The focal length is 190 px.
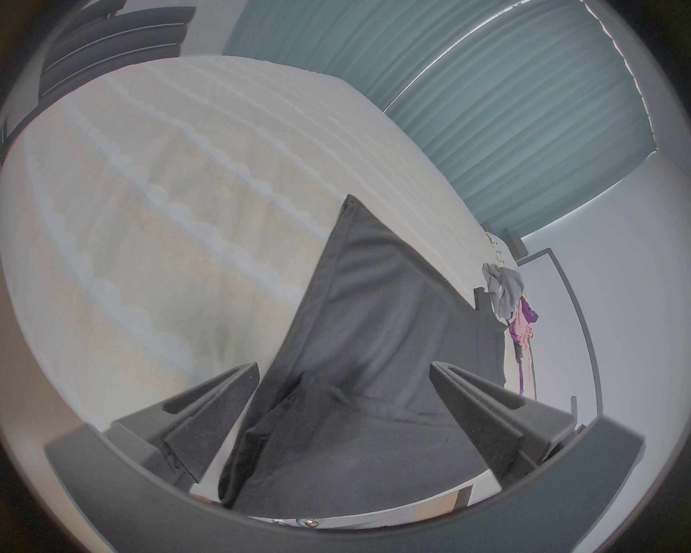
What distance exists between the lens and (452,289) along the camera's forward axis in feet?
1.070

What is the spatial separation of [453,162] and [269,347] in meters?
1.736

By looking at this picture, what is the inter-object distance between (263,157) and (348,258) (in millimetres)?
153

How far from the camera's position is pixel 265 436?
89 millimetres

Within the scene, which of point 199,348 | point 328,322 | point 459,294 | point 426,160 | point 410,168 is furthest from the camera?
point 426,160

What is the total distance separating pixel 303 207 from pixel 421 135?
1539 millimetres

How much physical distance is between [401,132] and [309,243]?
43.37 inches

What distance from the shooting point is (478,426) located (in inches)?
1.89

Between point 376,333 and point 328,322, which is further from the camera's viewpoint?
point 376,333

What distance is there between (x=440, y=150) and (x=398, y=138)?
2.634 ft

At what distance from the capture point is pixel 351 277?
0.187 meters

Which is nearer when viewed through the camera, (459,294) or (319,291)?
(319,291)

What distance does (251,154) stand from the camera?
0.172 metres

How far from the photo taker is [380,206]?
0.291 meters

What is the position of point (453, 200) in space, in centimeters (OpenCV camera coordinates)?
(55.1, -38.5, 82.8)

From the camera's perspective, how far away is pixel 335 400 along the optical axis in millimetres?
125

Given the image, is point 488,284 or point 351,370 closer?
point 351,370

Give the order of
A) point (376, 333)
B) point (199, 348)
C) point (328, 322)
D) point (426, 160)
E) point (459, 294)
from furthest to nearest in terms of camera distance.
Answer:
point (426, 160) > point (459, 294) > point (376, 333) > point (328, 322) > point (199, 348)

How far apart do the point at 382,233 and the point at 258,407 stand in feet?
0.756

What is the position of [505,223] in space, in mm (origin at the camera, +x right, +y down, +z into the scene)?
(1571, -523, 1448)

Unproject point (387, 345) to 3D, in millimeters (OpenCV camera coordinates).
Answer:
(43, 69, 180)

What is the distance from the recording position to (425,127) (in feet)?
3.643

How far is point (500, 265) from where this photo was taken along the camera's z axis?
1030mm
